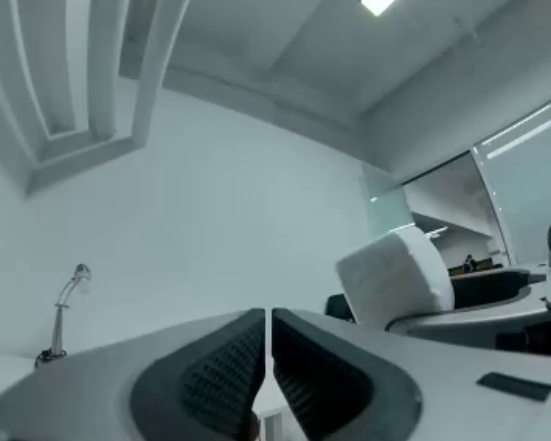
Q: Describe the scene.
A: The view looks up past a gripper's dark, textured fingers into a pale indoor room. A small lamp-like object with a curved neck stands on the left, and a white blocky object is on the right near some glass panels. There is a bright light on the ceiling and large pale beams or pipes at the upper left.
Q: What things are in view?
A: A gripper with two dark fingers, a small lamp-like object with a curved neck, a white blocky object, pale walls, a ceiling with a light, and glass panels.
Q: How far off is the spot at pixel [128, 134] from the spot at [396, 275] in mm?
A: 1495 mm
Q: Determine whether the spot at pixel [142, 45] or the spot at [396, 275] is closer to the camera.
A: The spot at [396, 275]
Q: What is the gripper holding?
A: Nothing that can be seen.
